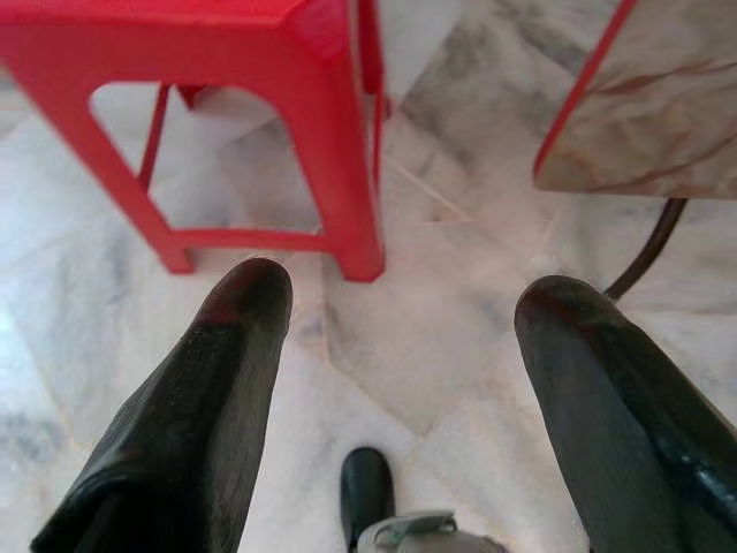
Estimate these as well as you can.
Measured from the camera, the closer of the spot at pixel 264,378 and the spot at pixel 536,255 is the spot at pixel 264,378.
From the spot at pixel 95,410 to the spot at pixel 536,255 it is 28 inches.
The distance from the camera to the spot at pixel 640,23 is 12 inches.
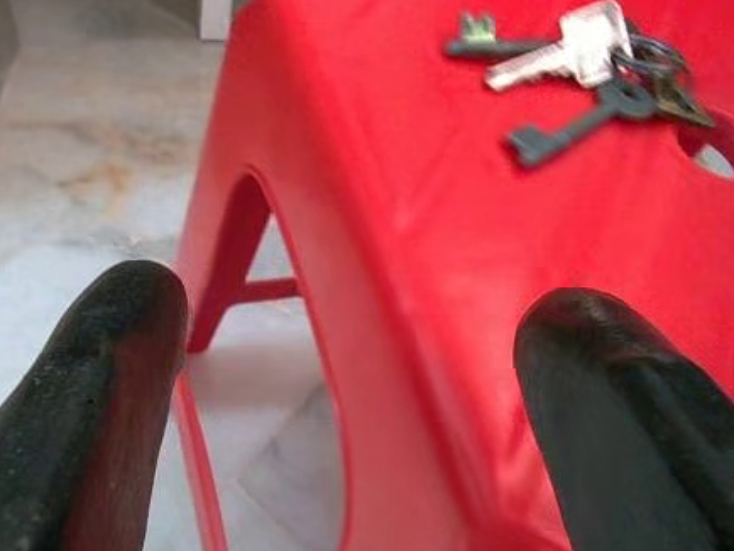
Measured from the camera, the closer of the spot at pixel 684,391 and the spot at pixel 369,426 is the spot at pixel 684,391.
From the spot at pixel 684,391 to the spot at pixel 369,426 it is 6 inches.
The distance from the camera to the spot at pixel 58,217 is 28 inches.
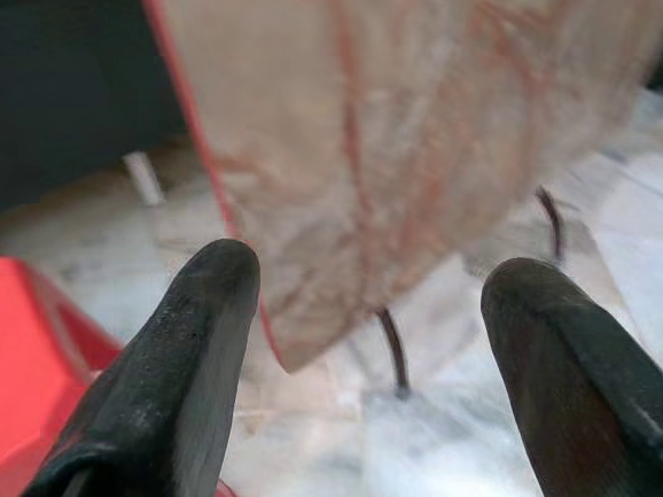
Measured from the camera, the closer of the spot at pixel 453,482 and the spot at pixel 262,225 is the spot at pixel 262,225.
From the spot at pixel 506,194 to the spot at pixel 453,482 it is 19 inches.
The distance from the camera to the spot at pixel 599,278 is 40 inches.
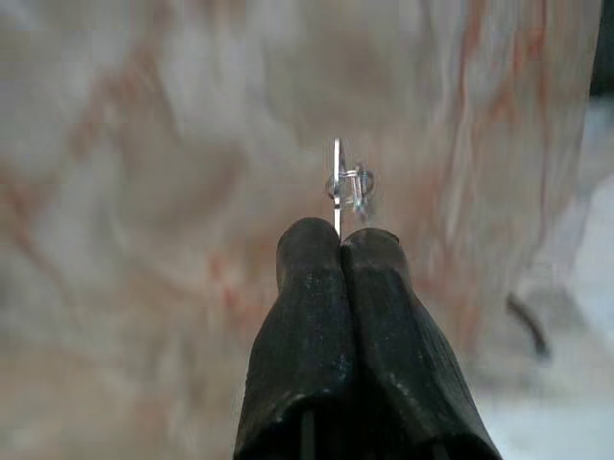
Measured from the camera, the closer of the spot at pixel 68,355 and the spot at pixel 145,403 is the spot at pixel 68,355.
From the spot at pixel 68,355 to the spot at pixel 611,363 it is 37 inches.
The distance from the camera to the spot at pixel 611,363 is 30 inches.
